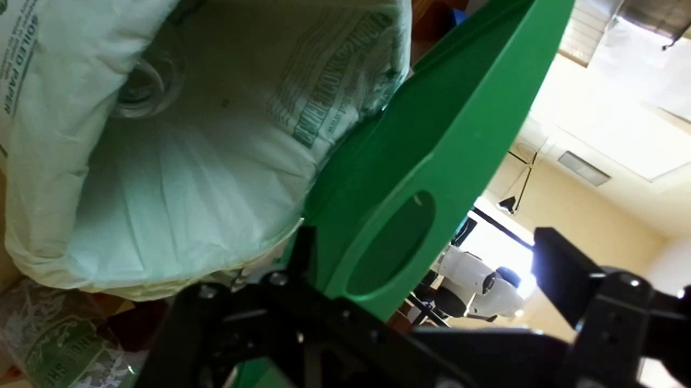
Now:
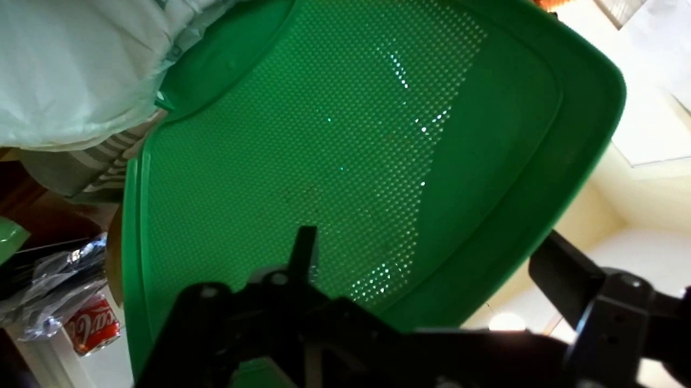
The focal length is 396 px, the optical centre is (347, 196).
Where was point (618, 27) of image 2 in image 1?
[585, 65]
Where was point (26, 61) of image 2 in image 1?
[220, 207]
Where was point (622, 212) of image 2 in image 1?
[657, 227]
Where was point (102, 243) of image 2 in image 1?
hidden
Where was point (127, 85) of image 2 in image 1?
[285, 207]
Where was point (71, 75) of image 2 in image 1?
[247, 209]
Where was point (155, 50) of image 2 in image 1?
[306, 176]
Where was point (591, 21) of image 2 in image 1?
[558, 66]
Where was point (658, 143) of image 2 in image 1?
[665, 153]
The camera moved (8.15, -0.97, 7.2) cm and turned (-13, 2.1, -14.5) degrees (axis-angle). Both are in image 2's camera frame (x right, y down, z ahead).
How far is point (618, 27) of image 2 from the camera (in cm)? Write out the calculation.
Same point in image 1: (585, 65)
Lens distortion: small
With the camera's turn undone = (585, 65) rotated by (13, -2.1, 14.5) degrees = (624, 31)
Parallax in x = 624 − 618 = 6 px, too small to triangulate
Estimated depth ≈ 243.6 cm
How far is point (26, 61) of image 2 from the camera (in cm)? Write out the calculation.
Same point in image 1: (220, 207)
Lens distortion: small
With the camera's turn undone = (220, 207) rotated by (13, -2.1, 14.5) degrees = (213, 81)
Parallax in x = 213 − 26 = 187 px
Pixels from centre = 213 − 347 = -134 px
Depth = (focal length × move right − pixels from centre × move ahead) / parallax = (396 × 8.15 − (-134) × 7.2) / 187 = (3227.4 − (-964.8)) / 187 = 4192.2 / 187 = 22.4 cm
